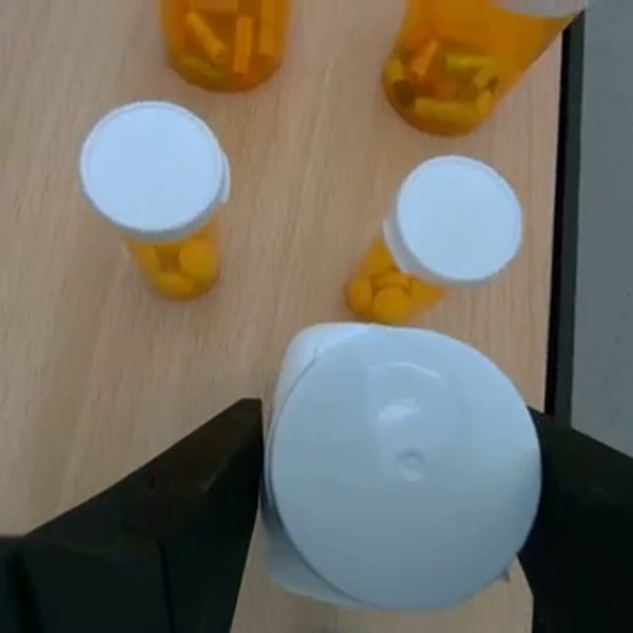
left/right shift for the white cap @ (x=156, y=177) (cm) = left by 4
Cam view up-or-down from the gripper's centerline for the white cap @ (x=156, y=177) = up
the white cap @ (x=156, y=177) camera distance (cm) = 11
